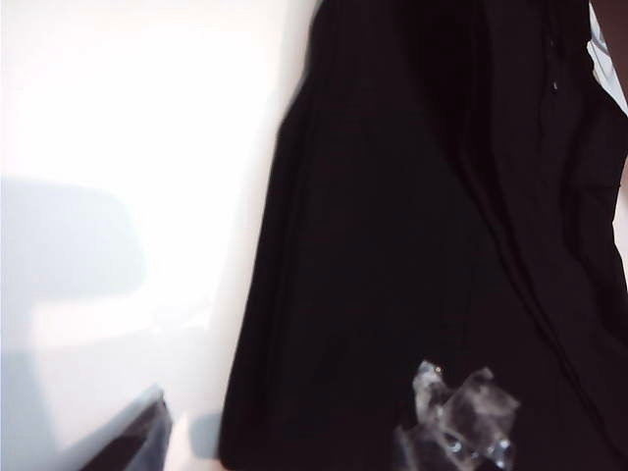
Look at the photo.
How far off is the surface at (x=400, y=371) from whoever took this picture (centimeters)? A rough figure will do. The distance between the camera and the surface at (x=400, y=371) comes out to 18 centimetres.
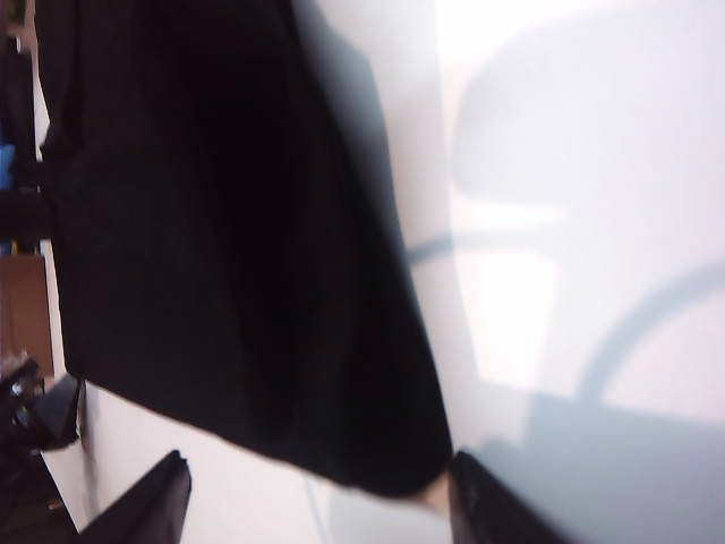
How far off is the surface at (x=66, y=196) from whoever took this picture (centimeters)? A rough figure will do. The distance between the camera and the surface at (x=66, y=196) comes out to 42 centimetres.
